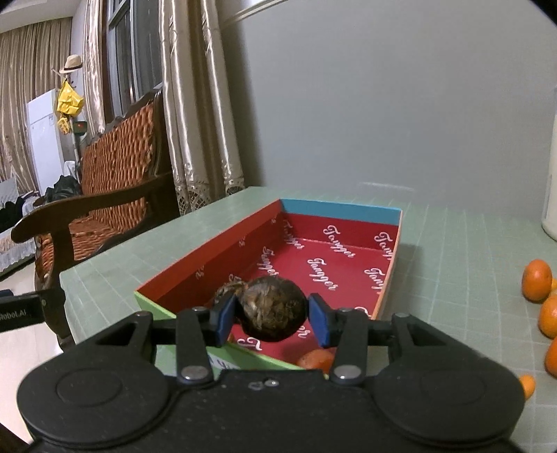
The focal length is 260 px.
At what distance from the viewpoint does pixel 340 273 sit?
285 mm

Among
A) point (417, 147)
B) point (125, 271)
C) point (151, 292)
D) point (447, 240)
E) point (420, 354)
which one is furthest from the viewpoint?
point (417, 147)

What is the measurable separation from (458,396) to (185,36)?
0.877 metres

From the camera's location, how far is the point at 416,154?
0.474 metres

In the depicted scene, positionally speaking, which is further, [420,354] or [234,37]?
[234,37]

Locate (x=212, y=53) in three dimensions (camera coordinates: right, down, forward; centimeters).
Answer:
(-17.2, -53.2, 60.0)

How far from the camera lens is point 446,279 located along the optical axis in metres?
0.242

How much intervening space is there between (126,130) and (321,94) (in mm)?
910

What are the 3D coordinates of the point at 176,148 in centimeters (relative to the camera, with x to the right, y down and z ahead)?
(-28.8, -26.7, 71.4)

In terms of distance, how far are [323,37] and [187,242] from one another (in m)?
0.565

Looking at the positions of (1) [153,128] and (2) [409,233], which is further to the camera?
(1) [153,128]

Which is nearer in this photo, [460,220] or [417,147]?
[460,220]

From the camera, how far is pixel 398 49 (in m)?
0.396

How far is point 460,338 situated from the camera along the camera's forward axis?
0.545ft

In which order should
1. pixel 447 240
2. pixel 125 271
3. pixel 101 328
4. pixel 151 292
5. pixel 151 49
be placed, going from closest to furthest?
1. pixel 151 292
2. pixel 101 328
3. pixel 447 240
4. pixel 125 271
5. pixel 151 49

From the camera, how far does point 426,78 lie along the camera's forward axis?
38.9 cm

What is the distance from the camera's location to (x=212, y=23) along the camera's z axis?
1.839ft

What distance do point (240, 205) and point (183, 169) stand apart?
0.283 m

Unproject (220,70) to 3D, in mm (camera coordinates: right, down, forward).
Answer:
(-151, -481, 629)

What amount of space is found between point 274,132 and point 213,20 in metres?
0.417

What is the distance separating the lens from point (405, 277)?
0.262 meters

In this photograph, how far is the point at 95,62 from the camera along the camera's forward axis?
1.322 meters

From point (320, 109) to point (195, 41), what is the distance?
1.471 ft
